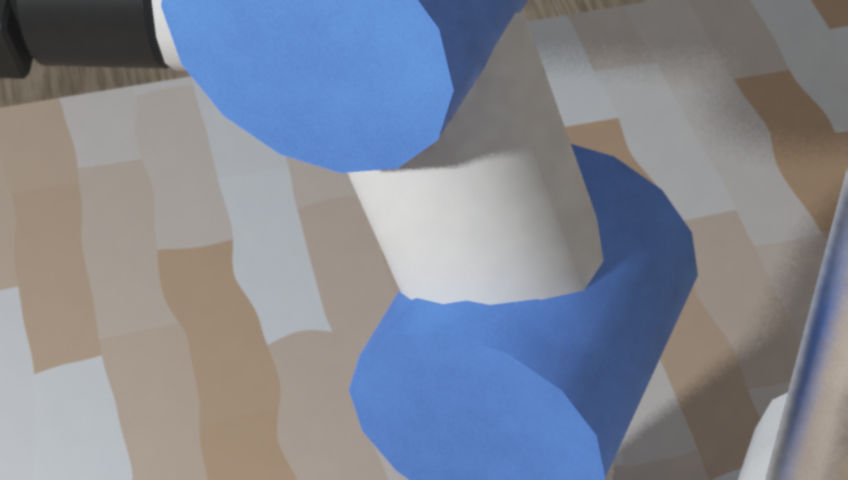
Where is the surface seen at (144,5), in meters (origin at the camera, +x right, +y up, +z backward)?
(-0.085, 0.071, -0.541)

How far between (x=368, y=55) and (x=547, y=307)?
102 mm

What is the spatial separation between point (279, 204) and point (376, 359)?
0.305 meters

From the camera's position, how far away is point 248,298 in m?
0.753

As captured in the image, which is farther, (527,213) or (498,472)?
(498,472)

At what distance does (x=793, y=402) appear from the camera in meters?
0.427

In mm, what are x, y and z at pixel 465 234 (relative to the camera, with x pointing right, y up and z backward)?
(11, 1, -469)

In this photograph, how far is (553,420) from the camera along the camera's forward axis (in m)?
0.482

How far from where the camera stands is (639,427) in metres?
0.702

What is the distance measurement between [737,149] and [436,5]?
1.428 feet

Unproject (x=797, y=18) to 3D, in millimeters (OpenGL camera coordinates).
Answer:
(185, 110, -884)

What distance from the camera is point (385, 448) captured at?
52.3 cm

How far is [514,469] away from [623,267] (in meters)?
0.065

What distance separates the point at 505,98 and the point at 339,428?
0.278 m

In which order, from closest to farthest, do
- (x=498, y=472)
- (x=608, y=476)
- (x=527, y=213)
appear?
(x=527, y=213) → (x=498, y=472) → (x=608, y=476)

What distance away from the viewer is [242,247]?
2.539 feet

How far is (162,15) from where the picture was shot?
54.2 centimetres

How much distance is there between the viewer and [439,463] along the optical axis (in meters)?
0.517

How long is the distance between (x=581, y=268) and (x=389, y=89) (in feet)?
0.315

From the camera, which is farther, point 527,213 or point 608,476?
point 608,476

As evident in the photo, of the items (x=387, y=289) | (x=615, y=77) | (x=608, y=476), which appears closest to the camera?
(x=608, y=476)

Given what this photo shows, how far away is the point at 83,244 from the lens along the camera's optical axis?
776 mm

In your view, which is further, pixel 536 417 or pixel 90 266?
pixel 90 266
